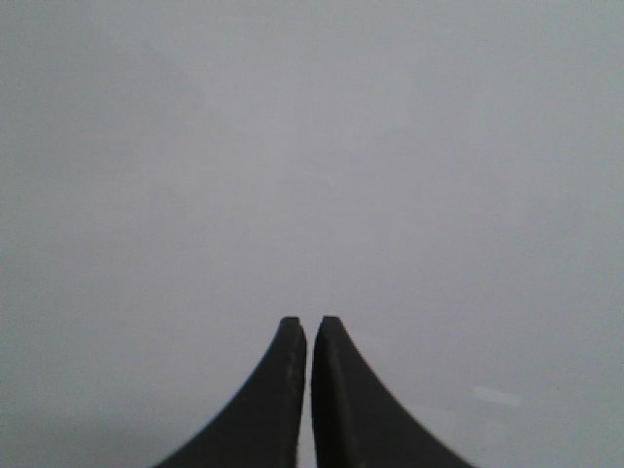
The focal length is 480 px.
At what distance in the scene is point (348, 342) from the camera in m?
0.10

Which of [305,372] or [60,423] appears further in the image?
[60,423]

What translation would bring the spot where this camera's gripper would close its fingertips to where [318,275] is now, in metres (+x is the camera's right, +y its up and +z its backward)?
(0.004, -0.002, -0.160)

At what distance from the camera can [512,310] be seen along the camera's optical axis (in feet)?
0.92

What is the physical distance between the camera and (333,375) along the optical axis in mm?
86

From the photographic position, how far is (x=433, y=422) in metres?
0.28

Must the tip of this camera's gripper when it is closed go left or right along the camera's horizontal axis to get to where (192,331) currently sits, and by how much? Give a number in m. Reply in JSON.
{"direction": "left", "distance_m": 0.066}

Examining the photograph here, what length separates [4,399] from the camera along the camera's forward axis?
0.26 metres

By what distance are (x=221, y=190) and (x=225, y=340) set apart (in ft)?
0.28

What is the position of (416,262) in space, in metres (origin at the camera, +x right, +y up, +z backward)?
(0.061, -0.028, -0.279)

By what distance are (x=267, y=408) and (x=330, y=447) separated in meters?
0.01

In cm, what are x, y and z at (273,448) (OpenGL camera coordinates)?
(-0.5, -3.1, -6.5)

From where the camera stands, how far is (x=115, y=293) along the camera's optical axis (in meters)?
0.26

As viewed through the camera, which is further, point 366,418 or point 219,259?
point 219,259

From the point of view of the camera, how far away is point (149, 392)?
264 millimetres

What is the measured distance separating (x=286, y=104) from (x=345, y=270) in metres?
0.10

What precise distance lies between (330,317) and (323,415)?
0.03 metres

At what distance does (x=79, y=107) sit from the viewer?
0.27m

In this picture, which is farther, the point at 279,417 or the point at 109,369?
the point at 109,369

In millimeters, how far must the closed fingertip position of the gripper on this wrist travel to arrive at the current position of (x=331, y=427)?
39

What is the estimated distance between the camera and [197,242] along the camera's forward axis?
269 millimetres

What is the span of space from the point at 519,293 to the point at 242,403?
243 mm

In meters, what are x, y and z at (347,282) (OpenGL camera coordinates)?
(0.020, -0.039, -0.277)

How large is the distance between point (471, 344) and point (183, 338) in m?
0.16

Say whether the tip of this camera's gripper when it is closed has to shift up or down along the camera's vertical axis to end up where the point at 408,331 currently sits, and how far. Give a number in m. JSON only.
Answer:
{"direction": "down", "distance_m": 0.035}
